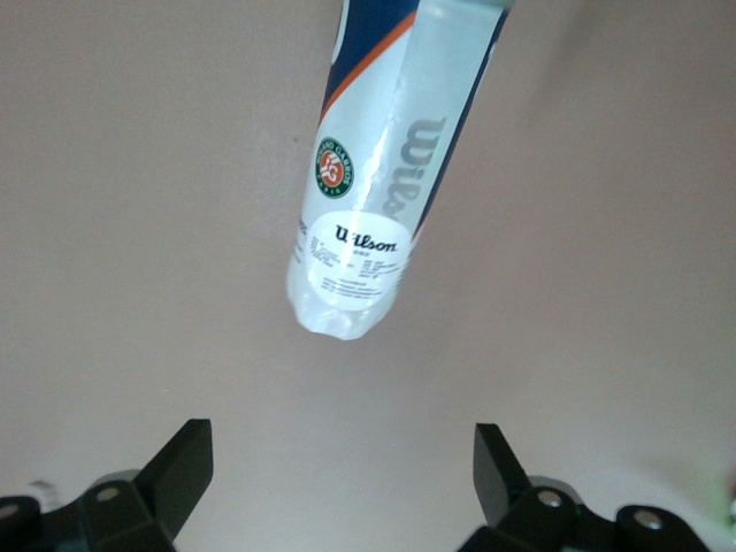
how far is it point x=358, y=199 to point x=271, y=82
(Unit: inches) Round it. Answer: Roughly 4 in.
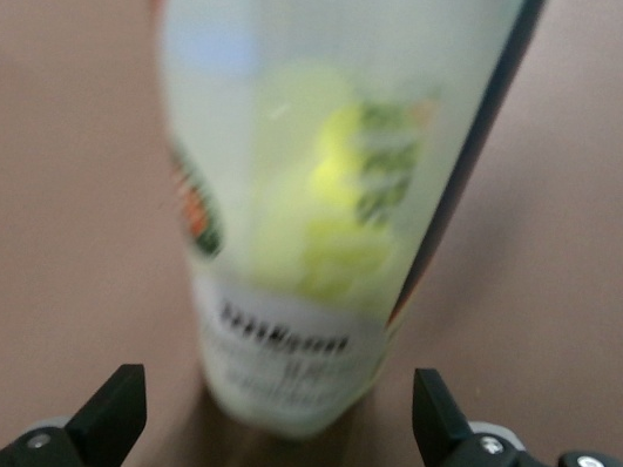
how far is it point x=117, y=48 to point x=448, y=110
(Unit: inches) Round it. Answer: Roughly 14 in.
